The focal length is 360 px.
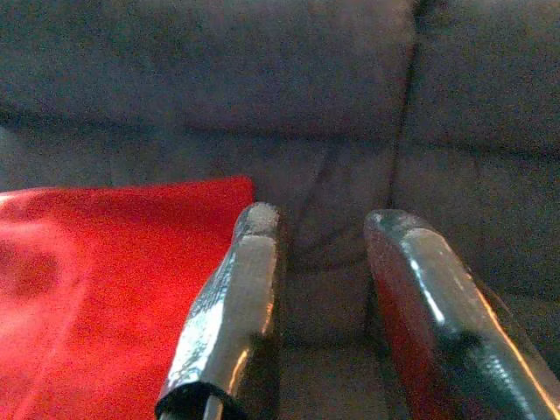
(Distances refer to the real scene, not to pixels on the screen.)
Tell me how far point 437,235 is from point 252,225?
39 mm

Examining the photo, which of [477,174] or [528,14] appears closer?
[528,14]

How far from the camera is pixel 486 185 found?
464 millimetres

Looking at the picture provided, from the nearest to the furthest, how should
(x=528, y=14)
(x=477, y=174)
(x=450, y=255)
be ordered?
(x=450, y=255), (x=528, y=14), (x=477, y=174)

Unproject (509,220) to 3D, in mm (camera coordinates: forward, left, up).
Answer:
(465, -301, -19)

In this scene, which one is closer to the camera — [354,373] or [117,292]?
[117,292]

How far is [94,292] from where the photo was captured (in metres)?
0.378

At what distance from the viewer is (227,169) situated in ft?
1.620

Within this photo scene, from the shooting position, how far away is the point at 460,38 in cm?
41.6

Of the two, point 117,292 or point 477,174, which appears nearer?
point 117,292

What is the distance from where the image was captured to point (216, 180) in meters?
0.488

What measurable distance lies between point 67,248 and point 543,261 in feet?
1.981

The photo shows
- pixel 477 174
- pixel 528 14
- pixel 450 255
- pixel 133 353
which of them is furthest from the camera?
pixel 477 174

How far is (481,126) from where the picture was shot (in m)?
0.446

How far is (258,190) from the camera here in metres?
0.495

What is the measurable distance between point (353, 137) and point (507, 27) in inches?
8.19

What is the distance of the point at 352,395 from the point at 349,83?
0.405 metres

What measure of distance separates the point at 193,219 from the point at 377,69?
29.7 centimetres

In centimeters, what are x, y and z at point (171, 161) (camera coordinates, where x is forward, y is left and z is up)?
(50.0, 15.3, 6.3)

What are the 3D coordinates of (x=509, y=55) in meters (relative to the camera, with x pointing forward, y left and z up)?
(0.409, -0.265, 0.174)

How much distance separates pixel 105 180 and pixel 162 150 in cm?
9.7

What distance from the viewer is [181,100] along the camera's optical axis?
1.520 feet

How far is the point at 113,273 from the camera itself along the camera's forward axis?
1.309 ft
